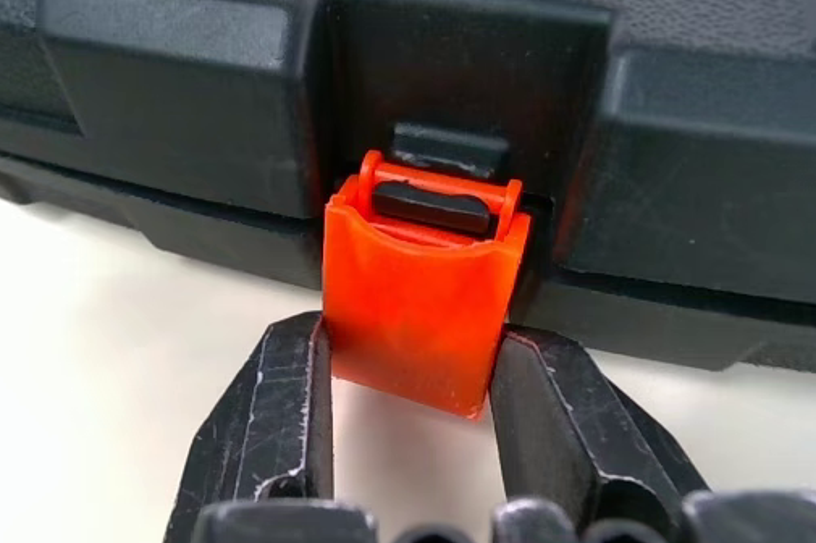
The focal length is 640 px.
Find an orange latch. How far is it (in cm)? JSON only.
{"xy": [416, 290], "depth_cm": 8.5}
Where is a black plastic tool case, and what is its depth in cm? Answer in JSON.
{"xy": [682, 88], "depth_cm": 7.1}
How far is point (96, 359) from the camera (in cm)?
12.9
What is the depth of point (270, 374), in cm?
8.0
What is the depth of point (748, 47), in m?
0.07
